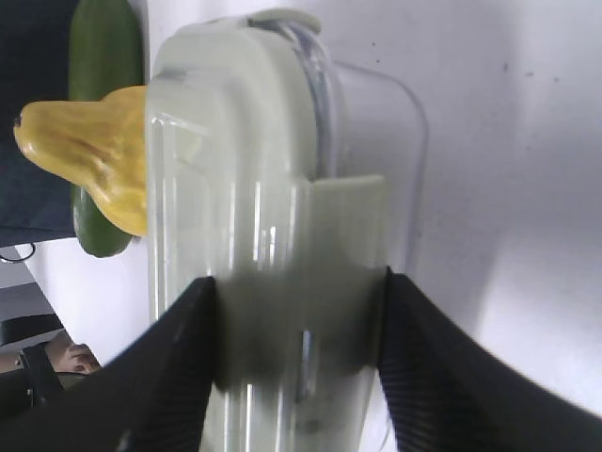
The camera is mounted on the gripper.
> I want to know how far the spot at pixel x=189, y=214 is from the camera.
0.130 m
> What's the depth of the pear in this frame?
0.195 m
